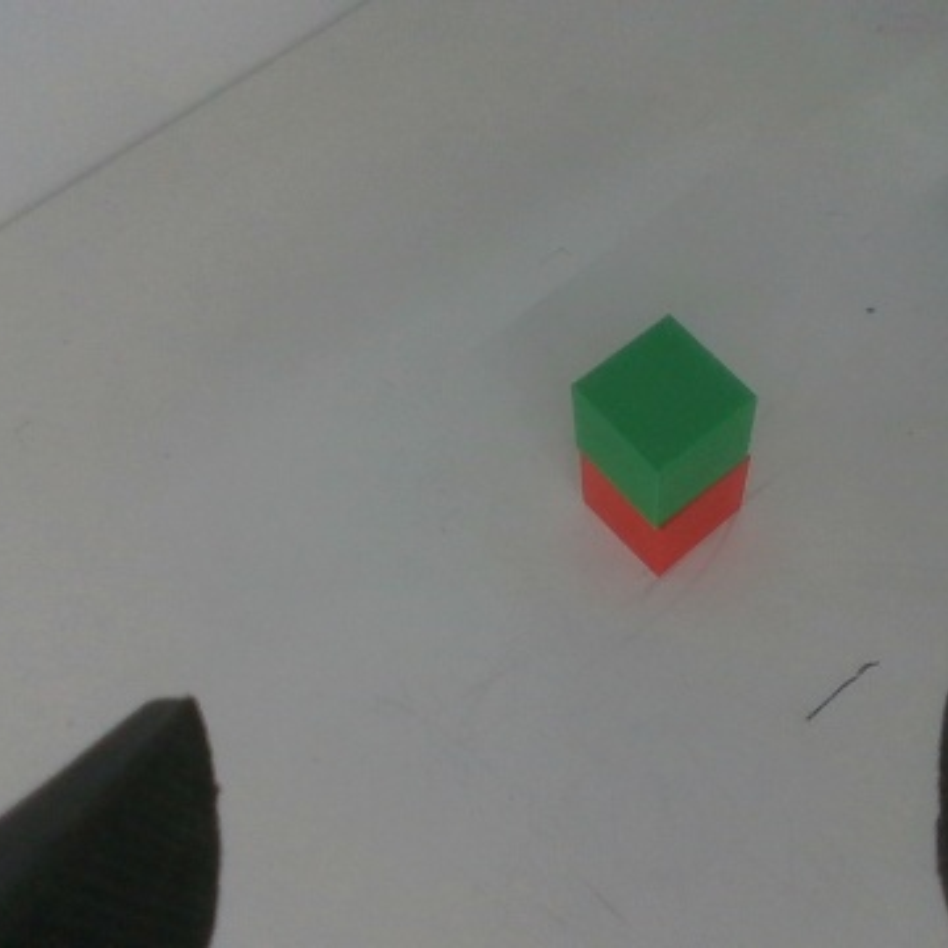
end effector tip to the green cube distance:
31.5 centimetres
